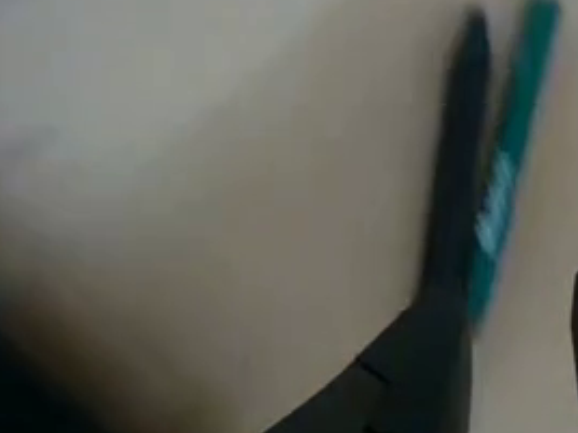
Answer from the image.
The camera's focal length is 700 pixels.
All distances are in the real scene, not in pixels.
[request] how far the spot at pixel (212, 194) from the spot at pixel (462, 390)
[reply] Around 0.102 meters
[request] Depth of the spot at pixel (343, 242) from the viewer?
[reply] Around 0.174 meters
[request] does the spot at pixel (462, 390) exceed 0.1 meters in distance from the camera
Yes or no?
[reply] No
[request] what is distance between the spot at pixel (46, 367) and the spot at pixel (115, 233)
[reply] Around 0.039 meters
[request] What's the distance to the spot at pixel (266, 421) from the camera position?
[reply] Around 0.187 meters
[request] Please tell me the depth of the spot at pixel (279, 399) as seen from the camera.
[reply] Around 0.186 meters
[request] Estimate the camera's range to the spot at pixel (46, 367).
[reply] Around 0.190 meters
